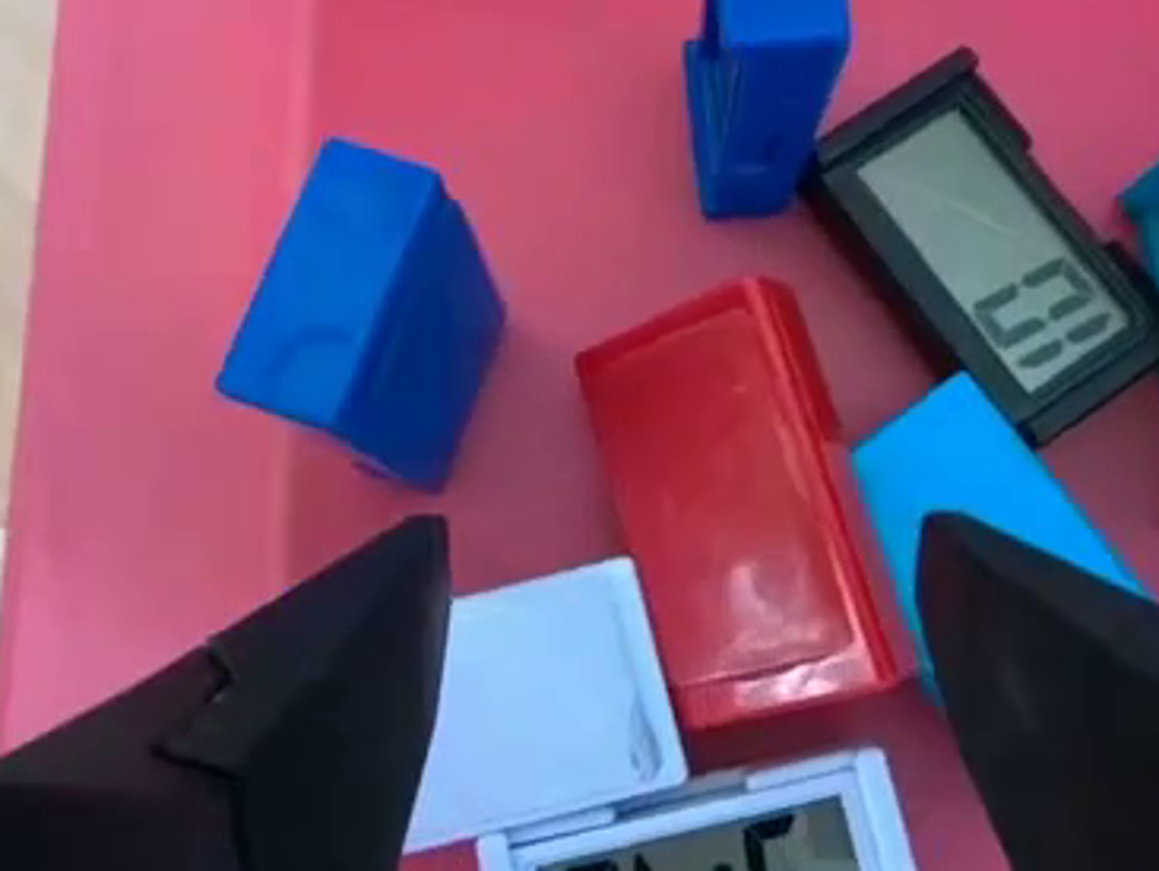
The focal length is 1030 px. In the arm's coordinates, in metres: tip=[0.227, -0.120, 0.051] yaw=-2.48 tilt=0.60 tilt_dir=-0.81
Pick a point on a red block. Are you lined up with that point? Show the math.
Red block: at (707, 394)
Where the gripper would land, going straight down: (692, 577)
Error right in the picture: about 0.003 m
Error up in the picture: about 0.027 m
Picture right, in the arm's axes = (cos(yaw), sin(yaw)) = (cos(-2.48), sin(-2.48)) = (-0.789, -0.614)
Picture up, in the arm's axes = (-sin(yaw), cos(yaw)) = (0.614, -0.789)
Move = error right * picture right + error up * picture up = 0.003 * (-0.789, -0.614) + 0.027 * (0.614, -0.789) = (0.014, -0.023) m
Goal = tip + move = (0.227, -0.120) + (0.014, -0.023) = (0.241, -0.143) m
Length of the move = sqrt(0.014^2 + (-0.023)^2) = 0.027 m
Lined up (within 0.02 m)? 0.027 >= 0.02, so no
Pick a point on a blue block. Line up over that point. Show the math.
Blue block: at (375, 315)
Where the gripper would land, going straight down: (692, 577)
Error right in the picture: about -0.037 m
Error up in the picture: about 0.029 m
Picture right, in the arm's axes = (cos(yaw), sin(yaw)) = (cos(-2.48), sin(-2.48)) = (-0.789, -0.614)
Picture up, in the arm's axes = (-sin(yaw), cos(yaw)) = (0.614, -0.789)
Move = error right * picture right + error up * picture up = -0.037 * (-0.789, -0.614) + 0.029 * (0.614, -0.789) = (0.047, 0.000) m
Goal = tip + move = (0.227, -0.120) + (0.047, 0.000) = (0.274, -0.120) m
Length of the move = sqrt(0.047^2 + 0.000^2) = 0.047 m
Already lined up (within 0.02 m)? 0.047 >= 0.02, so no
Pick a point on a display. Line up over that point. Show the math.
Display: at (1030, 308)
Where the gripper would land, going straight down: (692, 577)
Error right in the picture: about 0.057 m
Error up in the picture: about 0.043 m
Picture right, in the arm's axes = (cos(yaw), sin(yaw)) = (cos(-2.48), sin(-2.48)) = (-0.789, -0.614)
Picture up, in the arm's axes = (-sin(yaw), cos(yaw)) = (0.614, -0.789)
Move = error right * picture right + error up * picture up = 0.057 * (-0.789, -0.614) + 0.043 * (0.614, -0.789) = (-0.019, -0.069) m
Goal = tip + move = (0.227, -0.120) + (-0.019, -0.069) = (0.208, -0.189) m
Length of the move = sqrt((-0.019)^2 + (-0.069)^2) = 0.072 m
Already lined up (within 0.02 m)? 0.072 >= 0.02, so no
